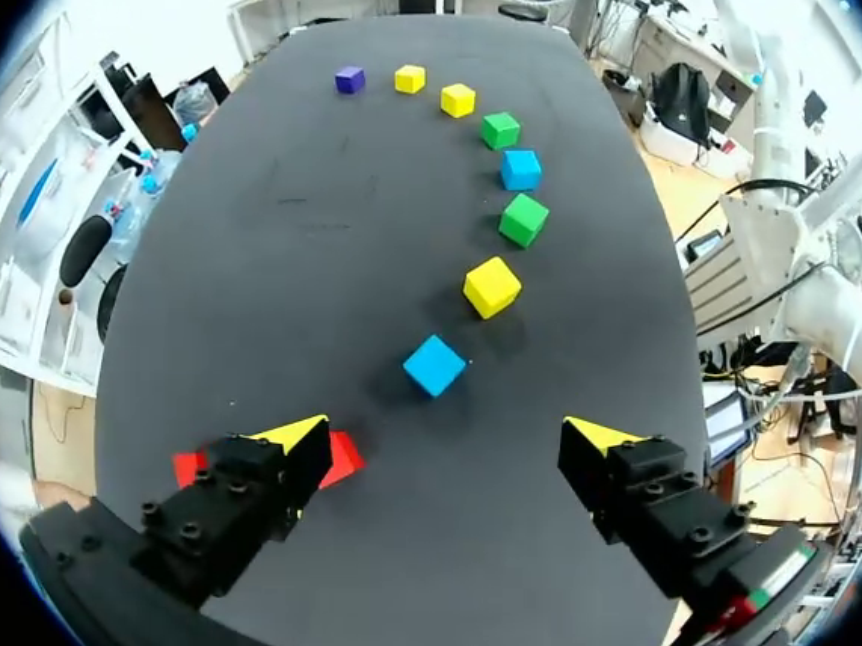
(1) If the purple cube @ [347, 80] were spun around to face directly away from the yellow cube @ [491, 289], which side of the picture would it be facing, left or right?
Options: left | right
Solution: left
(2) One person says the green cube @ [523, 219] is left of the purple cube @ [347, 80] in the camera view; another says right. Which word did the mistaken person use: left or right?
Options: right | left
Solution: left
